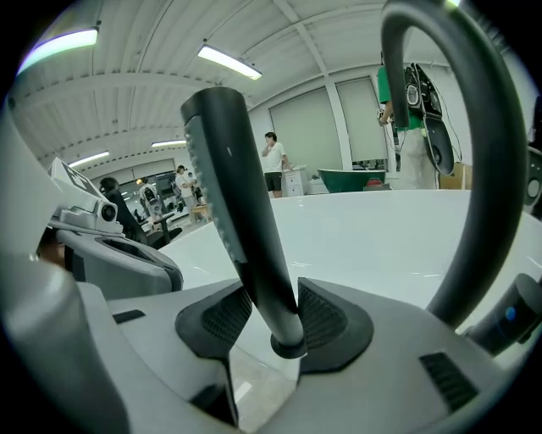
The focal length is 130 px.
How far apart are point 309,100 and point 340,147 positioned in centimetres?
139.5

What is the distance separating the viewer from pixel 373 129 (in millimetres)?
1986

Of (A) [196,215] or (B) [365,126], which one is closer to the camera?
(B) [365,126]

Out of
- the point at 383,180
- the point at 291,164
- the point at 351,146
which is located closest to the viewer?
the point at 383,180

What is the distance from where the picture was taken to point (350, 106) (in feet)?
6.609

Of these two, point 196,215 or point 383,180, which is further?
point 196,215

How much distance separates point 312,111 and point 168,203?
596.2cm

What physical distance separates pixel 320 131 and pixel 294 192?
1.592 metres

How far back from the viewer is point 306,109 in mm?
2500

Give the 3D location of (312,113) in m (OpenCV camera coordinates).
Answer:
(0.923, -2.410, 2.475)

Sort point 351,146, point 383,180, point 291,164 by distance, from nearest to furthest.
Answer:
point 383,180 < point 351,146 < point 291,164

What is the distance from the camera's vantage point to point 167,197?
447.7cm

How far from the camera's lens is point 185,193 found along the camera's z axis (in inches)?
125.64

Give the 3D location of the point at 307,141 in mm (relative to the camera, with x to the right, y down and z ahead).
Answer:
(852, -1792, 2817)

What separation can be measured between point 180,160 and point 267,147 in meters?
4.421

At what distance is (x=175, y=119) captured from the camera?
8.203ft

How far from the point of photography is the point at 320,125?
2.507 meters

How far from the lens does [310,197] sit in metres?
0.736

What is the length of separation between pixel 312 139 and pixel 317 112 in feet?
2.177

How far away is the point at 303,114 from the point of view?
2573mm

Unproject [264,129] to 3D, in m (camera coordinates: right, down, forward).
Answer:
(-0.229, -2.389, 3.155)

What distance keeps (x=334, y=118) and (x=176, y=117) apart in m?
3.926
